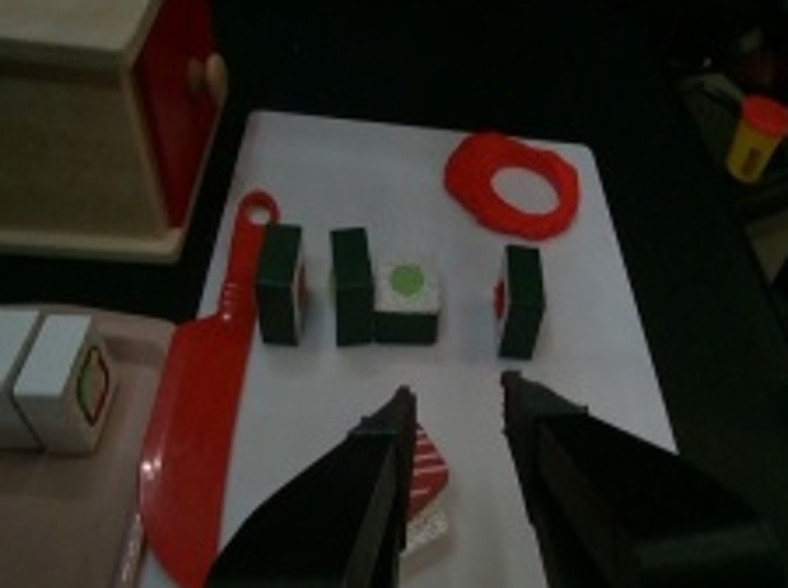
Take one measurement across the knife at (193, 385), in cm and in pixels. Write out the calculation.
Physical size ≈ 3.9 cm
Opposite edges: (163, 380), (238, 394)
Size in the image = √((238 − 163)² + (394 − 380)²) = 76 px
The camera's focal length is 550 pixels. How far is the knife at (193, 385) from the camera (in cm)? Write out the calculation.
Depth = focal length × physical size / size in the image = 550 × 3.9 / 76 = 28.2 cm
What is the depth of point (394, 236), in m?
0.382
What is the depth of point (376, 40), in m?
0.506
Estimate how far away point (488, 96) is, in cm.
48.7
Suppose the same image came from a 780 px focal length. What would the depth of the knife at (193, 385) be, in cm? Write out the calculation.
Depth = focal length × physical size / size in the image = 780 × 3.9 / 76 = 40.0 cm
